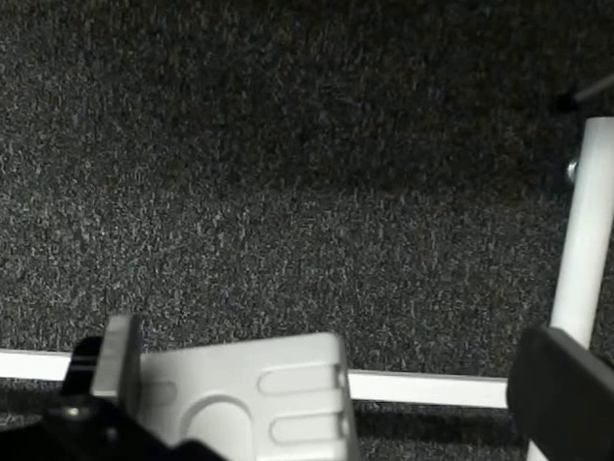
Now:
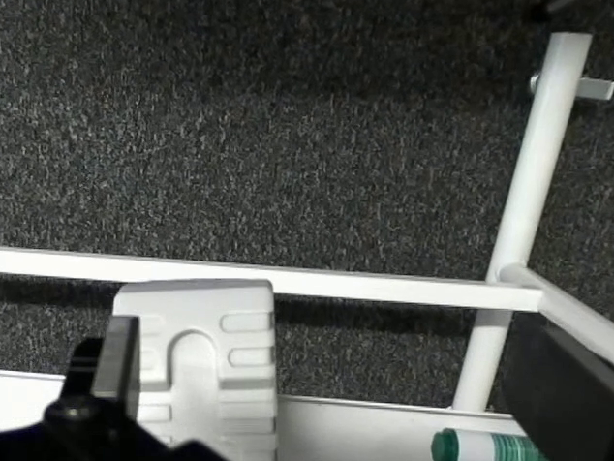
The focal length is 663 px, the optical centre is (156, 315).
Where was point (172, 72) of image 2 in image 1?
[188, 169]
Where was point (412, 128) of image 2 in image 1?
[442, 221]
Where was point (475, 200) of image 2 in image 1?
[518, 296]
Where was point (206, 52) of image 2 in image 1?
[223, 149]
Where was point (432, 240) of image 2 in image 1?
[473, 339]
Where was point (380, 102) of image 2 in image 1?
[406, 195]
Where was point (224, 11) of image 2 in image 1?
[240, 108]
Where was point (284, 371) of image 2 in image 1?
out of view
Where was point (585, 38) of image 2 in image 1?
out of view
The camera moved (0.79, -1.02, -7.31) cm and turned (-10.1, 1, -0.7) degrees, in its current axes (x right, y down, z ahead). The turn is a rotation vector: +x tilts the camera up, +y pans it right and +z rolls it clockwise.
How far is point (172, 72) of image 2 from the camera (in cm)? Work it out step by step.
Match in image 1: (188, 169)
Lens distortion: small
Without the rotation = (188, 169) rotated by (10.1, -1, 0.7) degrees = (180, 41)
Disparity in y = 41 - 72 = -31 px
Pixels from centre = 41 - 315 = -274 px
Depth = (focal length · move down - pixels from centre · move ahead) / disparity = (663 · (-1.02) - (-274) · (-7.31)) / (-31) = (-676.26 - 2002.94) / (-31) = -2679.2 / (-31) = 86.4 cm
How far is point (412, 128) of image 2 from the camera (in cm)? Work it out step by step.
Match in image 1: (442, 221)
Lens distortion: small
Without the rotation = (442, 221) rotated by (10.1, -1, 0.7) degrees = (442, 102)
Disparity in x = 442 - 412 = 30 px
Pixels from centre = 442 - 156 = 286 px
Depth = (focal length · move right - pixels from centre · move ahead) / disparity = (663 · 0.79 - 286 · (-7.31)) / 30 = (523.77 - (-2090.66)) / 30 = 2614.43 / 30 = 87.1 cm
